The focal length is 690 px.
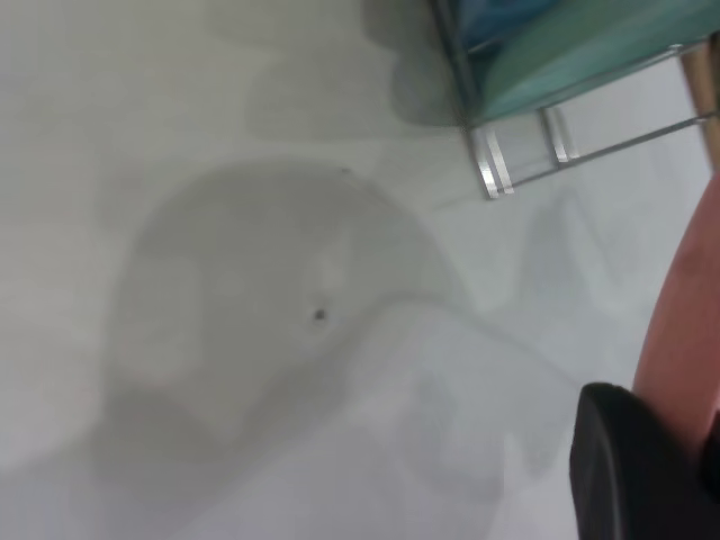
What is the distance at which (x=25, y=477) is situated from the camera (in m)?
0.182

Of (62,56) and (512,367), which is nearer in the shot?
(62,56)

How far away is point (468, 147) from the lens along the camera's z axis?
349mm

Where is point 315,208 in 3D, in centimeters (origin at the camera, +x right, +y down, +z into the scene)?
(-2.0, -2.7, 27.0)

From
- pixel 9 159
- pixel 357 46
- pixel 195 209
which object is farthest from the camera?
pixel 357 46

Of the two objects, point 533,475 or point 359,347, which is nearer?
point 359,347

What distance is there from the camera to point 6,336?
18.4cm

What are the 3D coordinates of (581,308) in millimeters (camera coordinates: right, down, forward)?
(126, 18, 408)

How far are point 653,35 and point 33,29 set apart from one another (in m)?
0.210

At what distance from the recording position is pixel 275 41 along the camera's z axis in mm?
270

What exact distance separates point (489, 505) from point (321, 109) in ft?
0.634

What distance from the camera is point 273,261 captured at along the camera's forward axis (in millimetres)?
252

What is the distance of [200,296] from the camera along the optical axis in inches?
8.97

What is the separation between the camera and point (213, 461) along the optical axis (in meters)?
0.222

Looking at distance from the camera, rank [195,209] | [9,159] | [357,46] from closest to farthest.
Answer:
[9,159] < [195,209] < [357,46]

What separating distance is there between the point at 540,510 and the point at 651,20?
232mm

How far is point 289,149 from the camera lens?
266 millimetres

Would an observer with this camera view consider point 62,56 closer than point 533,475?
Yes

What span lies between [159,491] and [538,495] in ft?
0.685

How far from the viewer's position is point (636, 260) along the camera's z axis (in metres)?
0.471

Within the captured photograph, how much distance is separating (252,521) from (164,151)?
125mm

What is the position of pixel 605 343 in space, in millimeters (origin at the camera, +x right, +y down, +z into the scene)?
(145, 40, 423)

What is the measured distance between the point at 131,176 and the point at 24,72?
0.040 m
